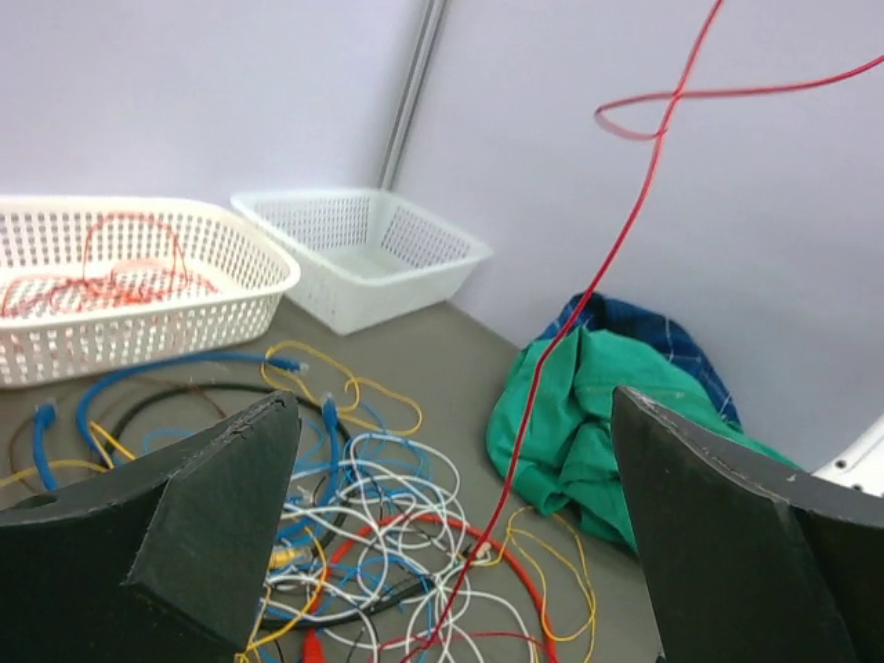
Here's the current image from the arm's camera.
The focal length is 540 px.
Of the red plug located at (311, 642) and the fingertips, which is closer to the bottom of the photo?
the red plug located at (311, 642)
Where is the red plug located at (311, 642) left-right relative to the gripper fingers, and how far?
9.2 centimetres to the left
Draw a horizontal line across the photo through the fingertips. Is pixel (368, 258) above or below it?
above
